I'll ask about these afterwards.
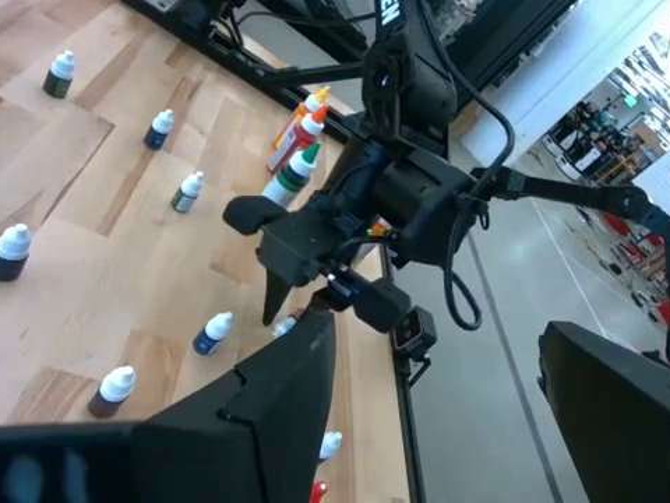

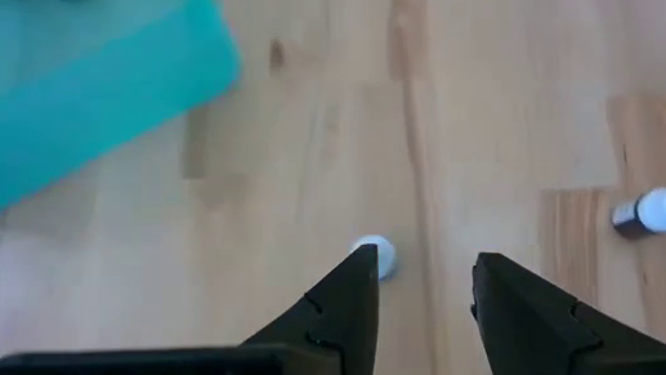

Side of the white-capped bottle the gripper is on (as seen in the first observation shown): right
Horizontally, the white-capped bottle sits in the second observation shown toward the right.
